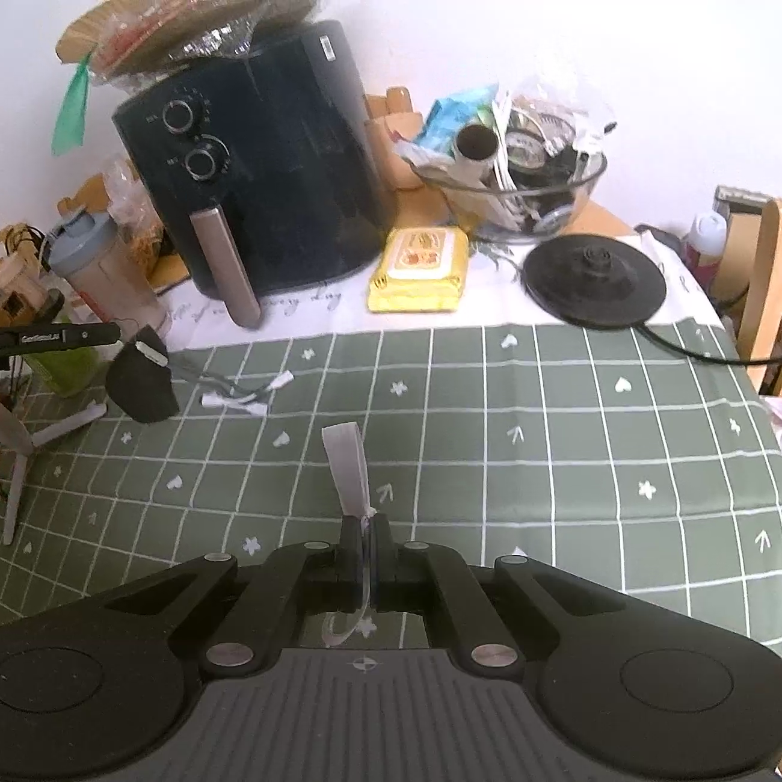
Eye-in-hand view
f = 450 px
If the picture were mirrored horizontally, on which side of the white strip at (x=349, y=476) would the black face mask at (x=142, y=385) show up, left or right?
right

Of the shaker bottle at (x=100, y=271) and the white strip at (x=349, y=476), is the shaker bottle at (x=100, y=271) the one that isn't nearer the camera?
yes

Which way would a fan aimed from the black face mask at (x=142, y=385) at the white strip at (x=349, y=476) push the air, left or right as seen by the camera?
right

Sliding the shaker bottle at (x=100, y=271) straight sideways out of the frame, which way is the longer trip, left or right?
right

A robot must accept the correct claim about distance to the camera. Which does it accept: the shaker bottle at (x=100, y=271) is nearer or the white strip at (x=349, y=476) is nearer?
the white strip is nearer

If the photo were rotated 90 degrees counterclockwise, would the shaker bottle at (x=100, y=271) appear below or above the yellow wipes pack at (x=421, y=271)?
below

